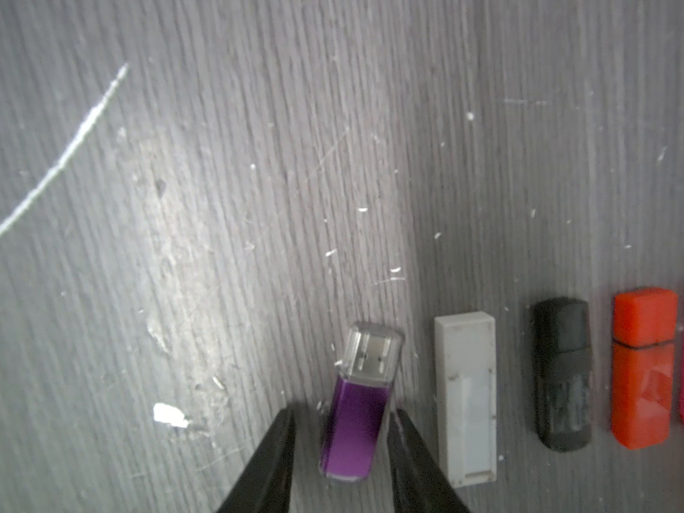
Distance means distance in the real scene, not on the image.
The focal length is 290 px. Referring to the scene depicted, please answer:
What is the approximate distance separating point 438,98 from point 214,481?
0.443 ft

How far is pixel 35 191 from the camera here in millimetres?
80

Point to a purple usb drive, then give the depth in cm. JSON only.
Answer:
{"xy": [354, 426], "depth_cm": 9.1}

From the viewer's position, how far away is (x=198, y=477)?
0.312ft

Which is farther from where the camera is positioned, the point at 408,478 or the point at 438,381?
the point at 438,381

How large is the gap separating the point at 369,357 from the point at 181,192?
0.239ft

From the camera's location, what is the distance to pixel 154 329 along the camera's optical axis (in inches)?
3.46

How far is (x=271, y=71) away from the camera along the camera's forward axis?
82 millimetres

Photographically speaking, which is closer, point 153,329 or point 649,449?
point 153,329

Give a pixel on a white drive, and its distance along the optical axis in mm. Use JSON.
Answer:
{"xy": [468, 399], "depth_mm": 92}

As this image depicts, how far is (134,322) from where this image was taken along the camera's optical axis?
8.7cm

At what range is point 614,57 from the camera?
0.089m

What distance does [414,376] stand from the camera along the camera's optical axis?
9.7 centimetres

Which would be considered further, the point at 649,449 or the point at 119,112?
the point at 649,449

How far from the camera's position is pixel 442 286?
0.308 feet

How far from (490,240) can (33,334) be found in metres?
0.141

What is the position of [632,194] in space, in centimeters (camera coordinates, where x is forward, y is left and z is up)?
(9.5, -9.9, 2.0)

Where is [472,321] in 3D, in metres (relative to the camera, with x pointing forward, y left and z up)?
(0.089, -0.041, -0.019)

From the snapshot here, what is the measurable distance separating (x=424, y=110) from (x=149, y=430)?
0.414 feet
